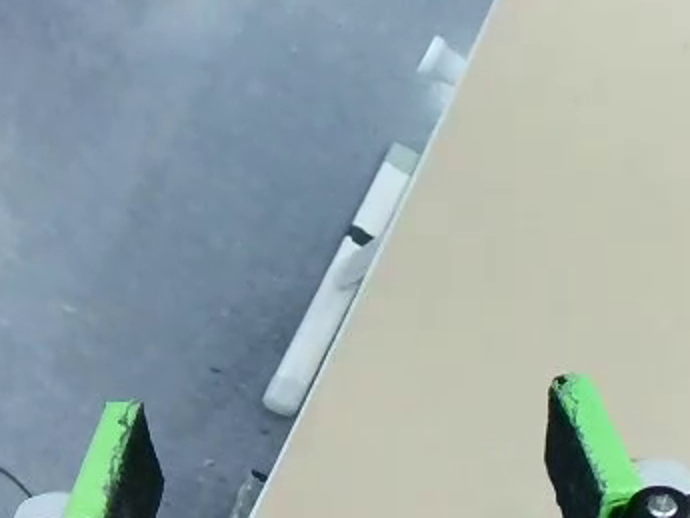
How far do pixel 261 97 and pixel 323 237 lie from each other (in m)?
0.30

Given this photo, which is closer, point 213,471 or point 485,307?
point 485,307

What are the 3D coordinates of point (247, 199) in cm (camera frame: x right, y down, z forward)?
(-18.4, -11.1, 134.6)

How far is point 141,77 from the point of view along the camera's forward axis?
1.34 metres

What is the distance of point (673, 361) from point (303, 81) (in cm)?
109.3

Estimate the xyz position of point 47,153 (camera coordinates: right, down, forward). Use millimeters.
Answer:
(-570, -196, 1298)

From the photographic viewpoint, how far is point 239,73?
1.37 metres

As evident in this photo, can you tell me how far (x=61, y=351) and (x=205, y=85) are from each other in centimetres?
57.3

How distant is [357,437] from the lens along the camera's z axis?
0.38 metres

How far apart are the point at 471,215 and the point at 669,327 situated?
0.15 m

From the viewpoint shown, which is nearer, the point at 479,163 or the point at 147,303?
the point at 479,163

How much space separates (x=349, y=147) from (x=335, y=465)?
1.06m

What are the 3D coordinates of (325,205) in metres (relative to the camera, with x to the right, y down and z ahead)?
(-0.038, -0.102, 1.366)

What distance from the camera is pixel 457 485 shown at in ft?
1.26

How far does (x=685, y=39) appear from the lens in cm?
45.3

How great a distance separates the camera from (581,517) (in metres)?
0.11

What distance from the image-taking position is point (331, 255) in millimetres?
1356

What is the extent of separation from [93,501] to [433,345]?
29.9 centimetres

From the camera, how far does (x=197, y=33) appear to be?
1.37 meters

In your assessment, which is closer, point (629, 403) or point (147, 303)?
point (629, 403)

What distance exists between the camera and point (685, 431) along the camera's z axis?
41.3 centimetres
